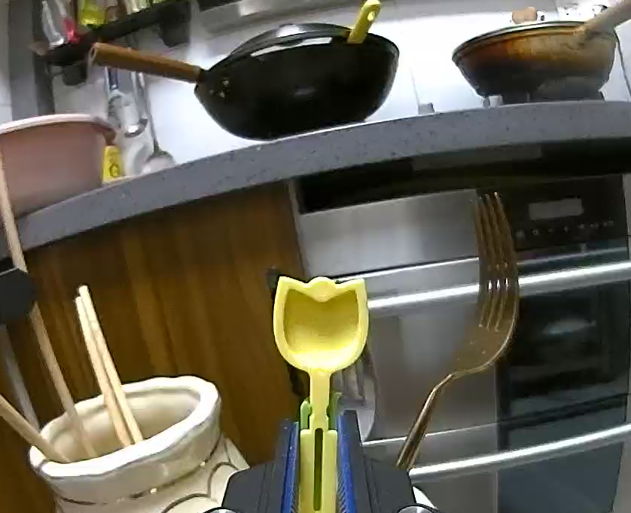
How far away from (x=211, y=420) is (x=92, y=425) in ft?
0.23

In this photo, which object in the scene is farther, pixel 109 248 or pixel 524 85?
pixel 524 85

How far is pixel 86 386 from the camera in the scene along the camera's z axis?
576 mm

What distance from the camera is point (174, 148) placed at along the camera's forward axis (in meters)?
1.09

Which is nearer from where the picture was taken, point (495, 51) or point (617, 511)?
point (617, 511)

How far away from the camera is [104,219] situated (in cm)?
51.2

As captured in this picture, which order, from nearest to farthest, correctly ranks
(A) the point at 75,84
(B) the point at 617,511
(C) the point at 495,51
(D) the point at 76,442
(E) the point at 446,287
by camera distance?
(D) the point at 76,442 → (E) the point at 446,287 → (B) the point at 617,511 → (C) the point at 495,51 → (A) the point at 75,84

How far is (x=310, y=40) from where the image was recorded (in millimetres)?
639

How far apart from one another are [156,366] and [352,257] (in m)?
0.28

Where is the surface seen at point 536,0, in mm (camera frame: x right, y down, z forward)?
(542, -664, 945)

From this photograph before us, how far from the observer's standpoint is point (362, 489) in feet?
0.27

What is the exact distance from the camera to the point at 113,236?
0.54 m

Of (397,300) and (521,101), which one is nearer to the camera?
(397,300)

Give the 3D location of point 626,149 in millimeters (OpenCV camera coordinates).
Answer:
(387, -148, 479)

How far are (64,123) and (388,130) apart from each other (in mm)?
409

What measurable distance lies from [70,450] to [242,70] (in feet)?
1.97

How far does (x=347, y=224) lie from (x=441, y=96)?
2.176 feet

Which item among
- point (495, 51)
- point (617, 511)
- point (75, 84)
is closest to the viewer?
point (617, 511)

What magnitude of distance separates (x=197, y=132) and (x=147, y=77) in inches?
8.03

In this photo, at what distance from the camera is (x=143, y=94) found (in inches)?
41.43

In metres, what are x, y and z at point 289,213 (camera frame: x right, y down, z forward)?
(-0.029, -0.048, 0.515)

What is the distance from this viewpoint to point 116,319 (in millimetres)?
556

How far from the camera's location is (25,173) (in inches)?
20.08
